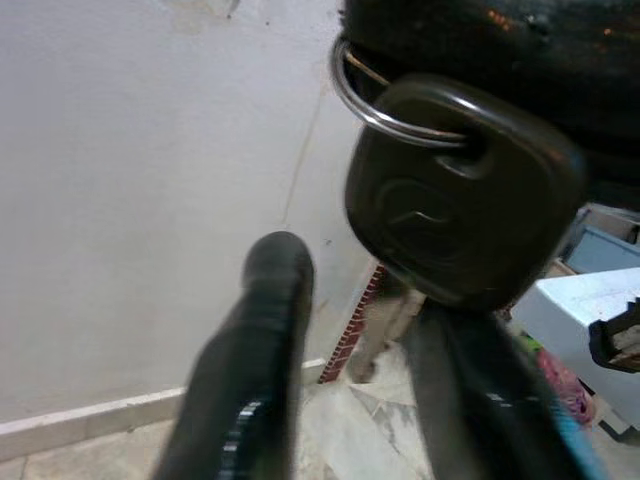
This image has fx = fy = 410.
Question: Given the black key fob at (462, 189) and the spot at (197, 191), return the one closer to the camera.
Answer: The black key fob at (462, 189), it seems.

